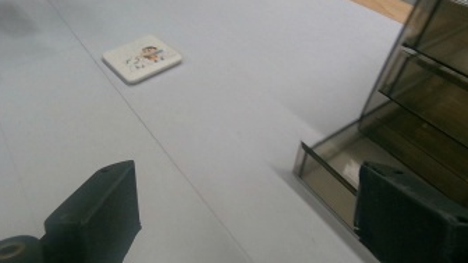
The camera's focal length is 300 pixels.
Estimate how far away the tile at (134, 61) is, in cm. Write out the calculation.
Physical size ≈ 5.9 cm
Edge pixels: (113, 70), (171, 47)
Apparent size = √((171 − 113)² + (70 − 47)²) = 62 px
Depth = focal length × physical size / apparent size = 300 × 5.9 / 62 = 28.5 cm
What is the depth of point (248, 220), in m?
0.182
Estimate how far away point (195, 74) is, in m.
0.271
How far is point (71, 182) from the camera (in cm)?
20.0
